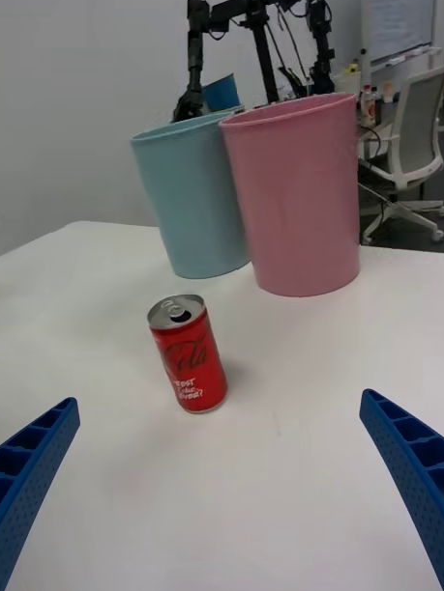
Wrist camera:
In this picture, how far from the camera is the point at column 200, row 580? 237 mm
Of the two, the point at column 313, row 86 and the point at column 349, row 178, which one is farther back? The point at column 313, row 86
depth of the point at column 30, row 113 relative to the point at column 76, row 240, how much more 506 mm
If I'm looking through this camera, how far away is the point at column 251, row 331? 457 mm
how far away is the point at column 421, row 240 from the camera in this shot 2344 mm
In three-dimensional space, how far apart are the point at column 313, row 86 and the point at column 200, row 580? 1101 mm
